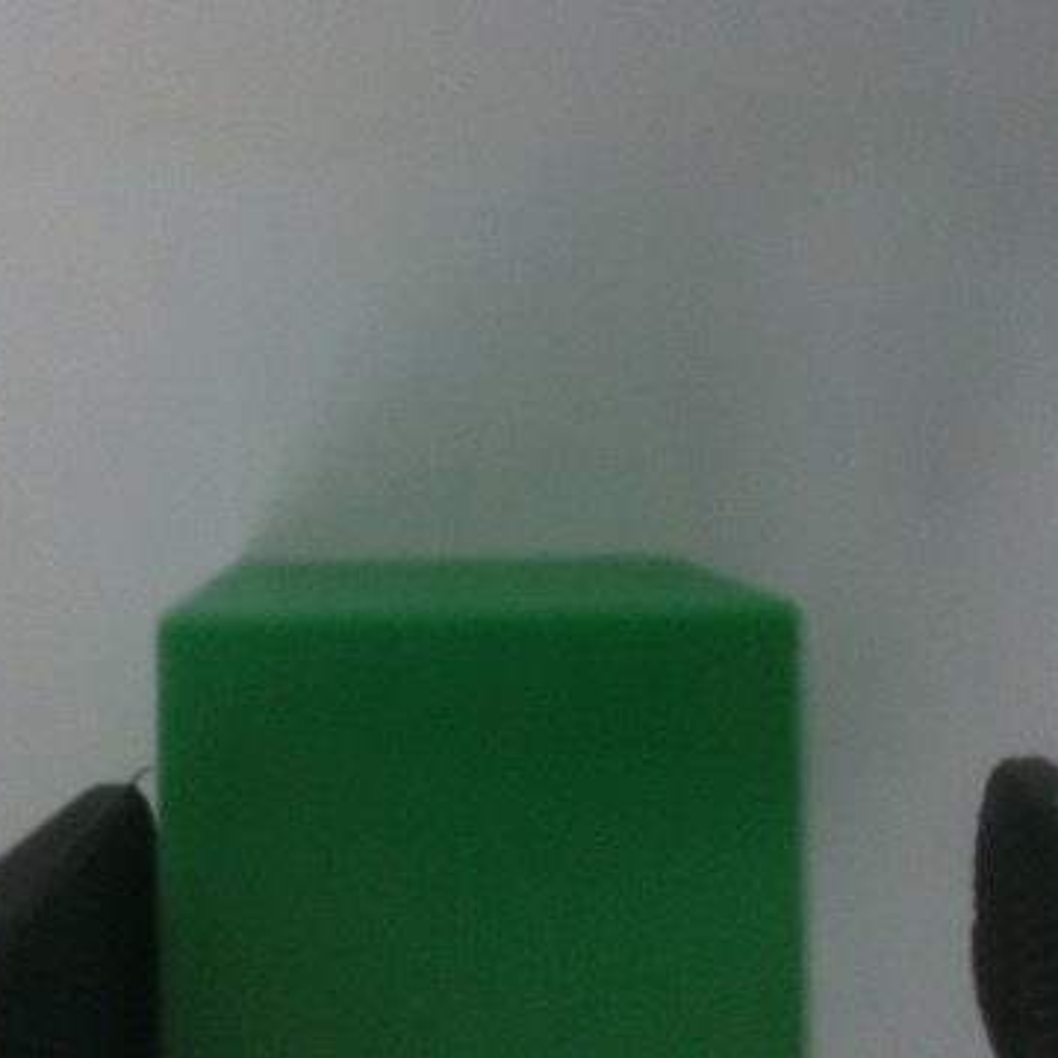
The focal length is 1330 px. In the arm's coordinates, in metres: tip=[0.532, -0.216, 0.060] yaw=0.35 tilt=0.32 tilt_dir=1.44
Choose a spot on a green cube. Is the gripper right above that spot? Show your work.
Green cube: at (478, 803)
Spot straight below the gripper: (568, 878)
Offset right in the picture: about -0.008 m
Offset up in the picture: about 0.009 m
Picture right, in the arm's axes = (cos(yaw), sin(yaw)) = (cos(0.35), sin(0.35)) = (0.939, 0.343)
Picture up, in the arm's axes = (-sin(yaw), cos(yaw)) = (-0.343, 0.939)
Move = offset right * picture right + offset up * picture up = -0.008 * (0.939, 0.343) + 0.009 * (-0.343, 0.939) = (-0.011, 0.006) m
Goal = tip + move = (0.532, -0.216) + (-0.011, 0.006) = (0.521, -0.210) m
Length of the move = sqrt((-0.011)^2 + 0.006^2) = 0.013 m
Lined up (within 0.02 m)? 0.013 < 0.02, so yes
